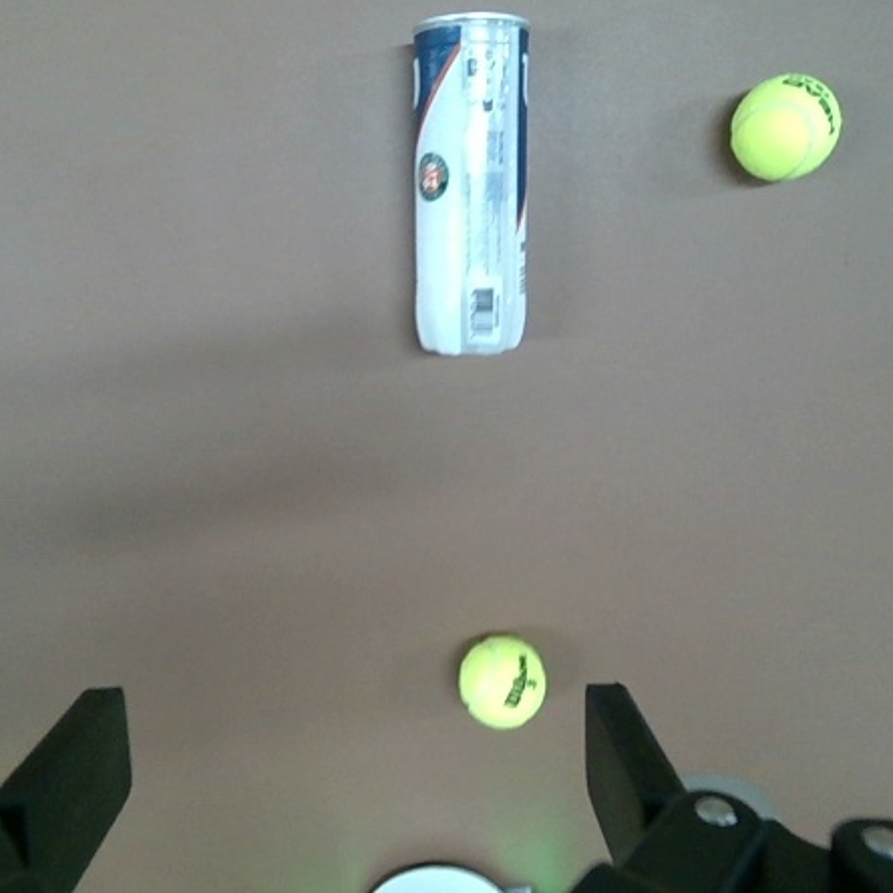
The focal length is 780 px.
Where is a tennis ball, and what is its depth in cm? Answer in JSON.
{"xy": [787, 127], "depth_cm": 49.6}
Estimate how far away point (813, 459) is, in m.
0.61
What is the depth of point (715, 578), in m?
0.64
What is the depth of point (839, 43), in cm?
53.2
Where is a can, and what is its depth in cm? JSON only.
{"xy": [469, 57], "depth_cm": 48.0}
